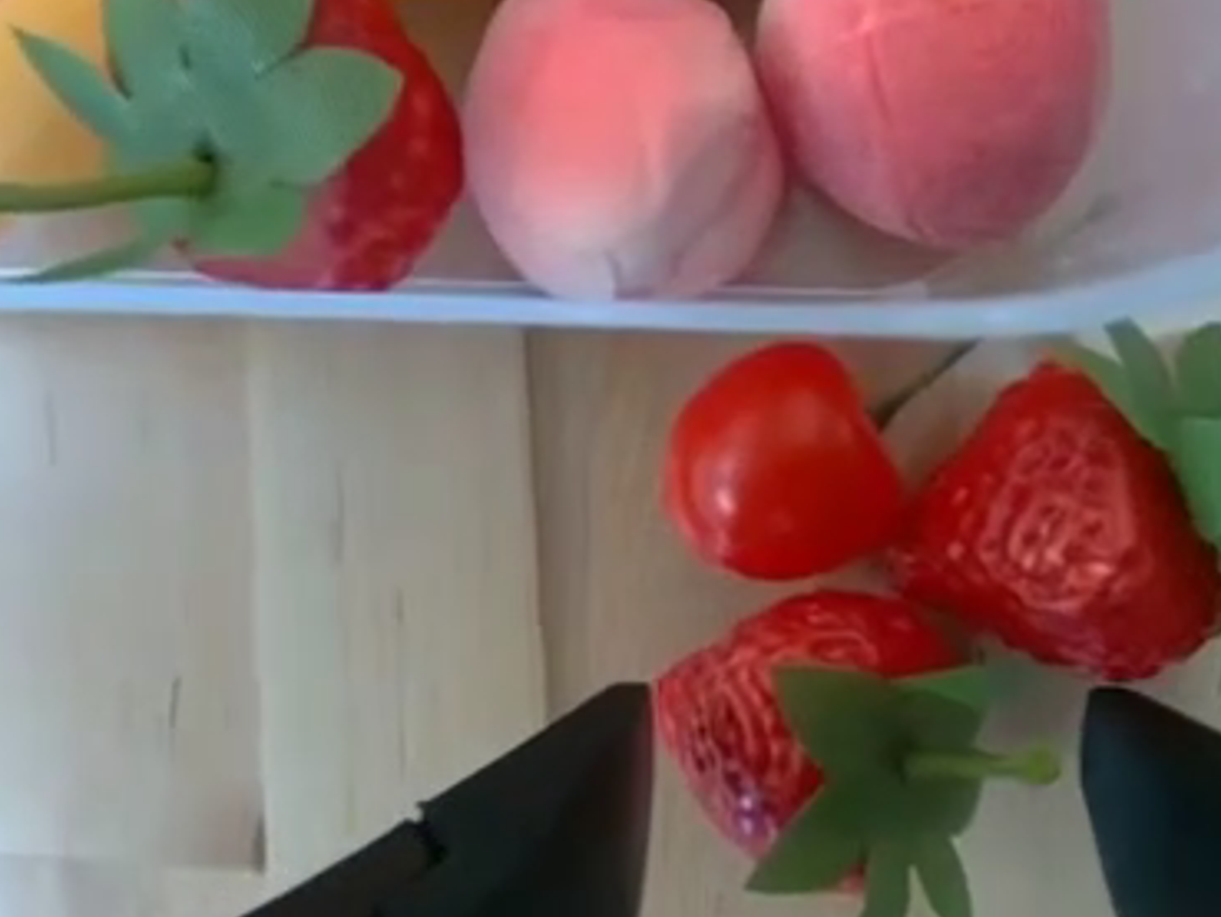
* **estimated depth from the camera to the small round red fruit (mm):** 102
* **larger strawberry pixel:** (1063, 534)
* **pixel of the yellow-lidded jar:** Not visible.
